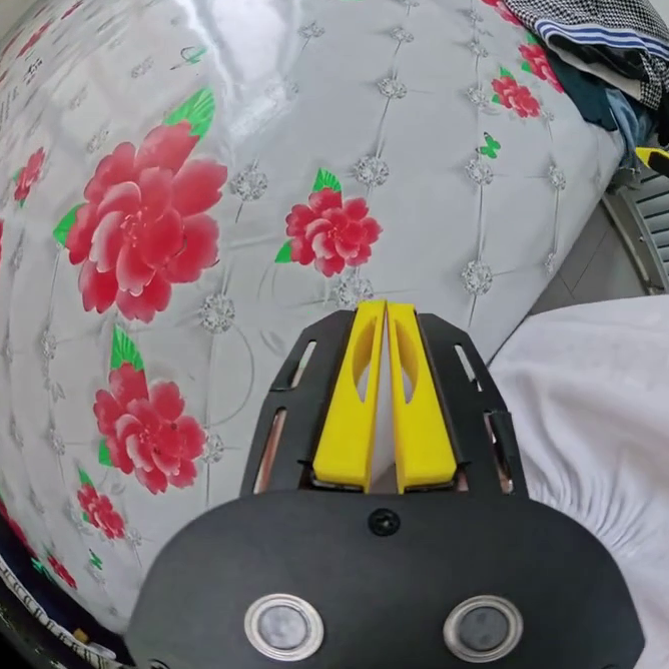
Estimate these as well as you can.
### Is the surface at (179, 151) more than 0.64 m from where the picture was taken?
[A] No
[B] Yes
A

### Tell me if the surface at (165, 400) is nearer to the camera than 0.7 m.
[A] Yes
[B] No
A

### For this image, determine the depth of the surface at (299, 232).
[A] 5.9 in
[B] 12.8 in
B

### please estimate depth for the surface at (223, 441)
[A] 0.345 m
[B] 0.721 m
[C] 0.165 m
A

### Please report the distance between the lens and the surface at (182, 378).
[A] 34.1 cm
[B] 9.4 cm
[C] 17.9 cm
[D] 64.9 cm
A

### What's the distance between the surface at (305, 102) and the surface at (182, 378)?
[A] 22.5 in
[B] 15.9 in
B

